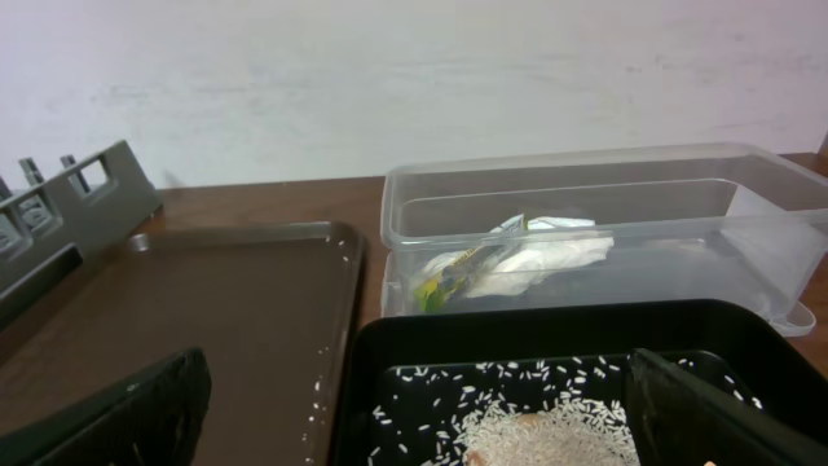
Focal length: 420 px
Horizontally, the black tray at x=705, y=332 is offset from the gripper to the right.
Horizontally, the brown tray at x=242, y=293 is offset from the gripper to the left.
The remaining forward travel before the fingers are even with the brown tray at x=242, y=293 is 0.261 metres.
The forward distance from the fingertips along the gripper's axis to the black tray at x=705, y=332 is 0.161 metres.
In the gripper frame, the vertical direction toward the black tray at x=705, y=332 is down.
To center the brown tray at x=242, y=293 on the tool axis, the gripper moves 0.159 metres left and 0.145 metres down.
